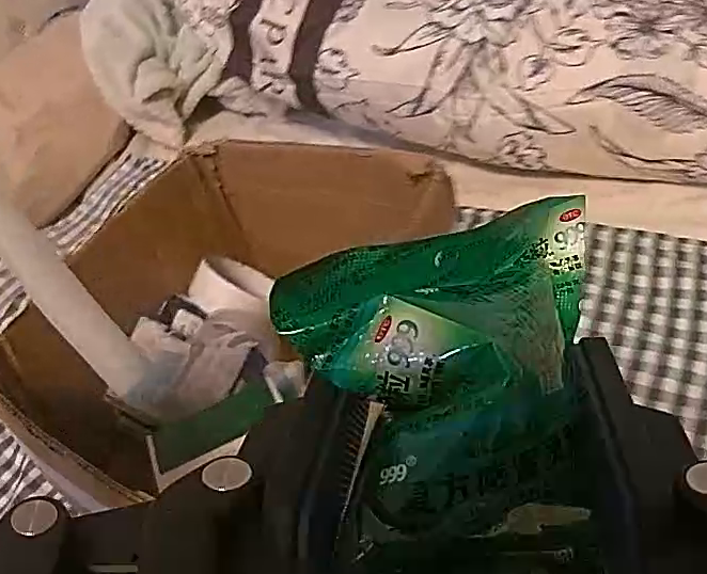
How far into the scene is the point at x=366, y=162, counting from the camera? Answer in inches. Roughly 17.5 inches from the viewpoint.
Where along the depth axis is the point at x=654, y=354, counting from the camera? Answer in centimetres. Roughly 43.5 centimetres.
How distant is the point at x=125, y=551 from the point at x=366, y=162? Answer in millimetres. Estimated: 387 millimetres.
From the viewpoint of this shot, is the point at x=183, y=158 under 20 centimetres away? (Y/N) N
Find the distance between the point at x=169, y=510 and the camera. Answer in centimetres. It's 7.8 centimetres away.
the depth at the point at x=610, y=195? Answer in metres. Around 0.571 metres.
